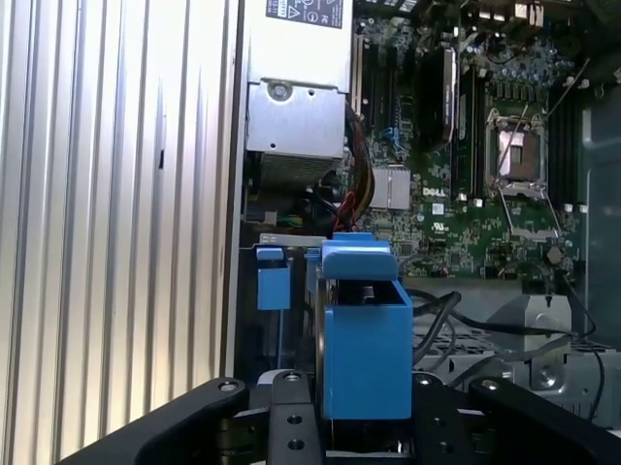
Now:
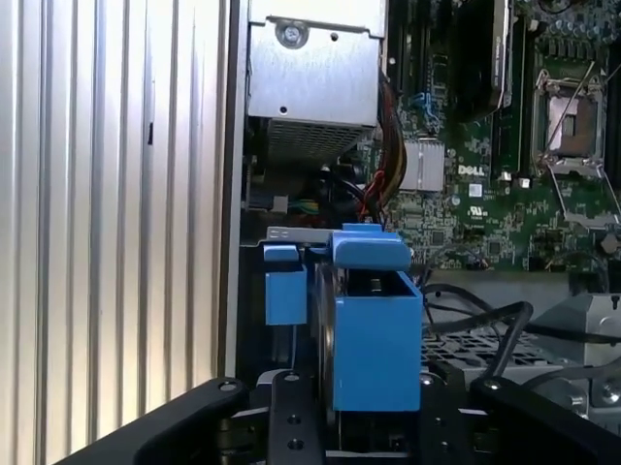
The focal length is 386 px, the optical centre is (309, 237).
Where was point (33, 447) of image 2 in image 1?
[52, 431]
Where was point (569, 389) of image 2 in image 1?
[502, 368]
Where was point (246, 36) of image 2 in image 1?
[246, 92]
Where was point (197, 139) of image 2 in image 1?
[200, 164]
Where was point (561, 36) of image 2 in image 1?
[507, 81]
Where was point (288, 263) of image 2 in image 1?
[276, 261]
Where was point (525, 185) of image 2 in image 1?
[479, 204]
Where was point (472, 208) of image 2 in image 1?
[435, 224]
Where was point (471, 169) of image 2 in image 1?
[433, 190]
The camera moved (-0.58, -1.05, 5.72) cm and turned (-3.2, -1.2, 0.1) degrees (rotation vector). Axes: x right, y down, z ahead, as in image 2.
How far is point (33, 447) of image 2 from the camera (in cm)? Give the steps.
Match in image 1: (52, 431)
Lens distortion: small
With the camera's turn undone = (52, 431) rotated by (3.2, 1.2, -0.1) degrees = (70, 403)
Shift in y = 403 − 447 = -44 px
Pixels from centre = 403 − 237 = 166 px
Depth = (focal length × move down − pixels from centre × move ahead) ÷ shift = (386 × (-1.05) − 166 × 5.72) ÷ (-44) = (-405.3 − 949.52) ÷ (-44) = -1354.82 ÷ (-44) = 30.8 cm
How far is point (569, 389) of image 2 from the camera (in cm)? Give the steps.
Match in image 1: (502, 368)
Lens distortion: small
With the camera's turn undone = (502, 368) rotated by (3.2, 1.2, -0.1) degrees = (509, 345)
Shift in x = 509 − 569 = -60 px
Pixels from centre = 509 − 309 = 200 px
Depth = (focal length × move right − pixels from centre × move ahead) ÷ shift = (386 × (-0.58) − 200 × 5.72) ÷ (-60) = (-223.88 − 1144) ÷ (-60) = -1367.88 ÷ (-60) = 22.8 cm
